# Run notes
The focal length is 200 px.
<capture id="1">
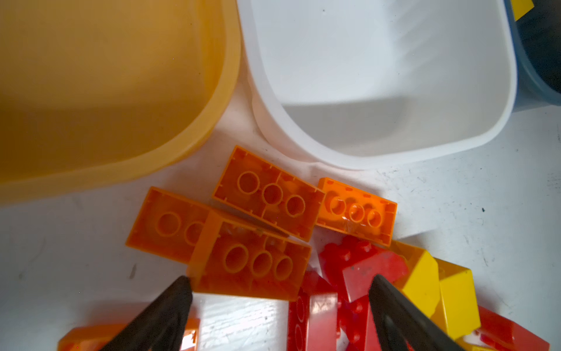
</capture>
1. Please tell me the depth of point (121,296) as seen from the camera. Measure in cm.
11.4 centimetres.
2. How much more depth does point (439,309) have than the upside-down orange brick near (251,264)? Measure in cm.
3.2 centimetres.
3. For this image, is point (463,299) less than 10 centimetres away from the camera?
No.
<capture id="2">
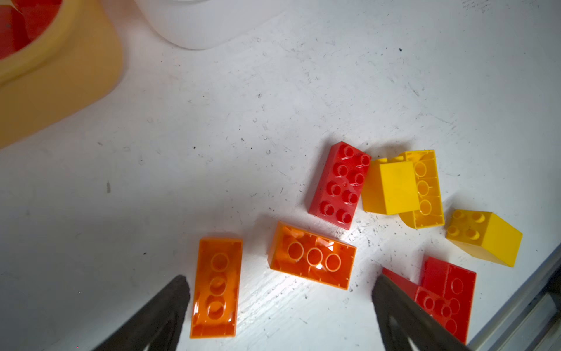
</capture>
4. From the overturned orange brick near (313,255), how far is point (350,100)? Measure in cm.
14.0 centimetres.
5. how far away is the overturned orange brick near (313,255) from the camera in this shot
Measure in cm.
15.7 centimetres.
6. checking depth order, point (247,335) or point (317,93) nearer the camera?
Point (247,335).
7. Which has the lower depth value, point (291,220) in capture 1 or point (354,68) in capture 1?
Point (291,220) in capture 1.
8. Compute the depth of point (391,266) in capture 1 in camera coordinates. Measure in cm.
12.7 centimetres.
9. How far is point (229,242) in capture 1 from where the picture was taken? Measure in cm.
9.9 centimetres.
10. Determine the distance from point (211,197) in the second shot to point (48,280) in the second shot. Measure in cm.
11.9 centimetres.
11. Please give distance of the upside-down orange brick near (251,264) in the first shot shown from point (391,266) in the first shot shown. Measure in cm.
9.1 centimetres.
